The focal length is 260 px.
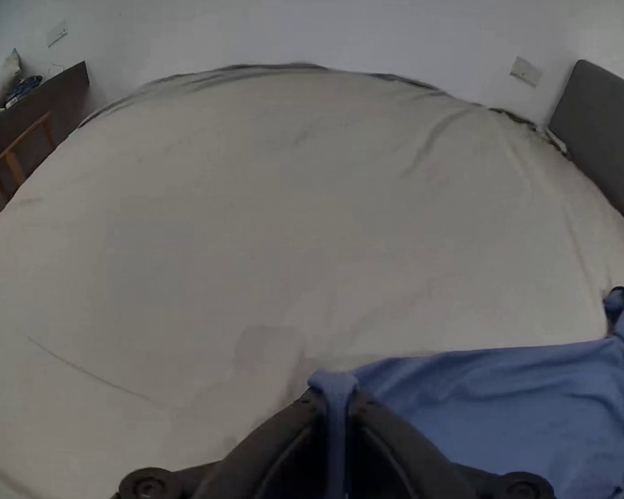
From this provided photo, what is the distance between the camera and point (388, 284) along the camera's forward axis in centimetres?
23.0

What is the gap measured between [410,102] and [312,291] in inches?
27.59

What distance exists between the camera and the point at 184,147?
0.395 meters

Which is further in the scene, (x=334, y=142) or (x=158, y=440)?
(x=334, y=142)

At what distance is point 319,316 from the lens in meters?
0.206

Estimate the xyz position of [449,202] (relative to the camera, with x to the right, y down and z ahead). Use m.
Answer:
(0.192, -0.071, 0.324)

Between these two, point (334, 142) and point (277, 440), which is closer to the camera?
point (277, 440)

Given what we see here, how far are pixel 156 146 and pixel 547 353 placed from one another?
652 mm

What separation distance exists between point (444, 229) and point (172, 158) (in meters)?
0.419

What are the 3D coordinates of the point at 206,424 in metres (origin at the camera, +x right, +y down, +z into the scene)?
(-0.079, 0.121, 0.145)

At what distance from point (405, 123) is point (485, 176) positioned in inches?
8.54

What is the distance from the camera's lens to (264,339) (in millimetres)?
192

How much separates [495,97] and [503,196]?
93.7cm

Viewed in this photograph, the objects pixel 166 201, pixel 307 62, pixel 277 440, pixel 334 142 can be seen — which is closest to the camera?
pixel 277 440

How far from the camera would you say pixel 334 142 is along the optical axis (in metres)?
0.409

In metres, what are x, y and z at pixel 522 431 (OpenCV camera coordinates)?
(0.171, 0.146, 0.123)

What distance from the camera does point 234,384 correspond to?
0.548 feet

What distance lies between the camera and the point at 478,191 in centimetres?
35.5

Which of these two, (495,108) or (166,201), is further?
(495,108)

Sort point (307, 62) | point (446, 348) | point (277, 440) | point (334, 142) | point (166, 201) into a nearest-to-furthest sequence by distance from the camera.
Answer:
point (277, 440) < point (446, 348) < point (166, 201) < point (334, 142) < point (307, 62)

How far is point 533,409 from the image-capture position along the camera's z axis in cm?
13.4

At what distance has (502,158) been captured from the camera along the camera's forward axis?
47.3cm

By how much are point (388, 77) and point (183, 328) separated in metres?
1.109
